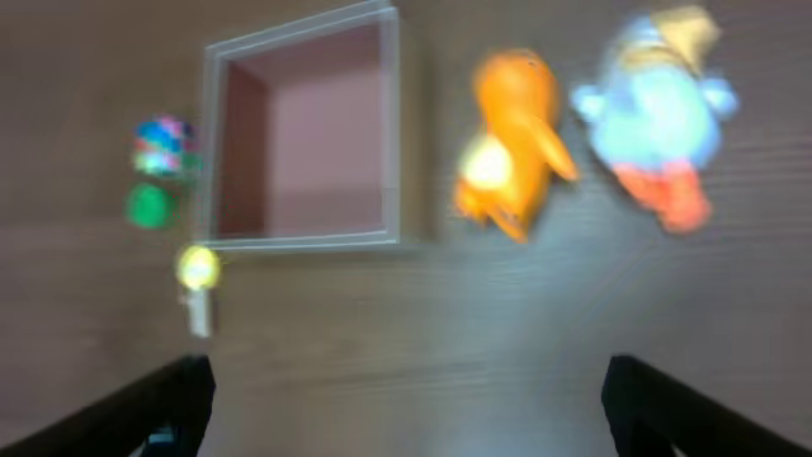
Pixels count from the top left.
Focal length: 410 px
<question>Should the jaws be shifted right to match up with the orange toy @ column 517, row 151? Return JSON.</question>
<answer>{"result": true}</answer>
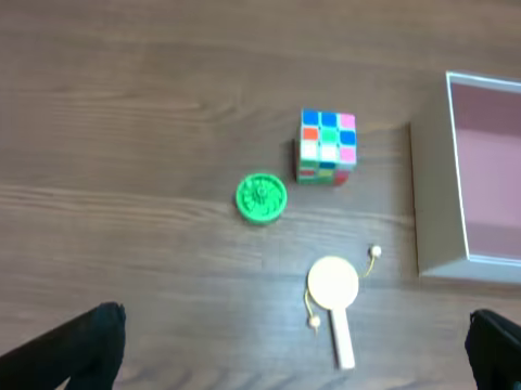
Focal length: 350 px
<question>Should the jaws be shifted right to match up with the green round toy @ column 261, row 191? Return JSON.</question>
<answer>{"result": false}</answer>
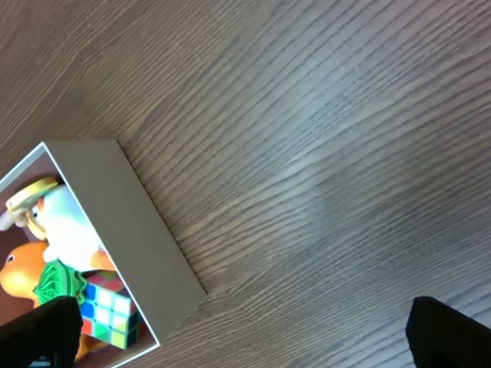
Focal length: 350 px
<question>Should the jaws be shifted right to match up with the orange toy @ column 19, row 274? Return JSON.</question>
<answer>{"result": false}</answer>
